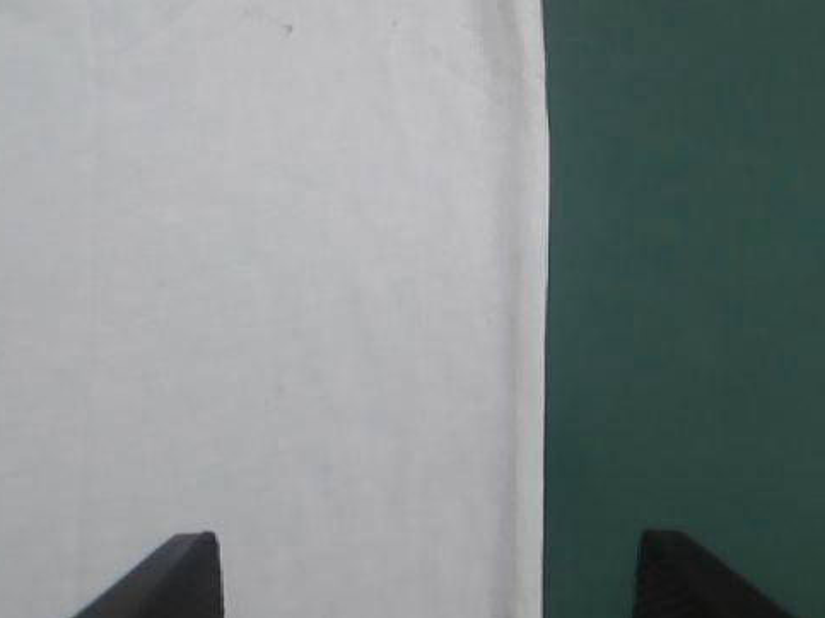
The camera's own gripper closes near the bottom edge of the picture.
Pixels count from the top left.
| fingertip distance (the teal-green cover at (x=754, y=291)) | 21.2 centimetres |
